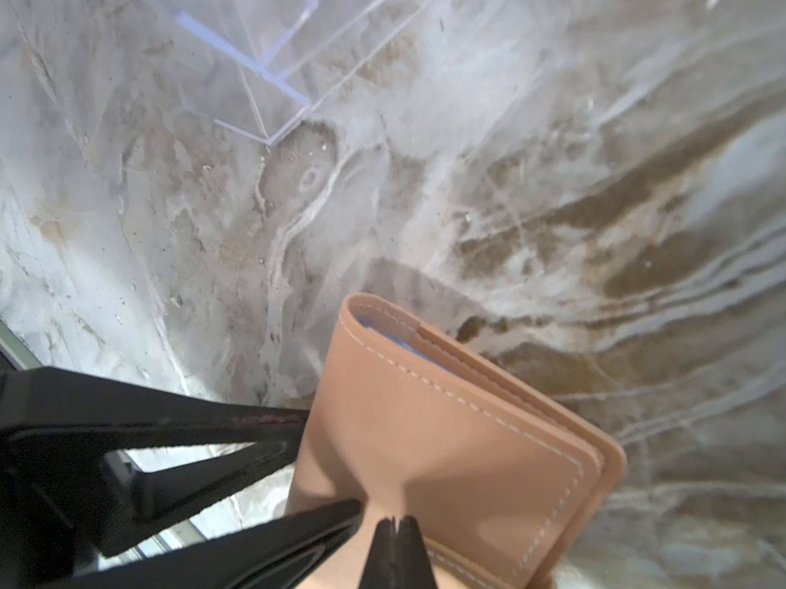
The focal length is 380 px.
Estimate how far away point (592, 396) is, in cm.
8.9
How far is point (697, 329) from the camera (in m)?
0.08
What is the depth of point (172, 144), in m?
0.15
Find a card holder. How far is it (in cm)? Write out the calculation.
Location: (432, 437)
Edge pixels: (302, 440), (550, 575)
Size in pixels = √((550 − 302)² + (575 − 440)²) = 282 px
Physical size ≈ 7.3 cm
Depth = focal length × physical size / size in pixels = 380 × 7.3 / 282 = 9.8 cm
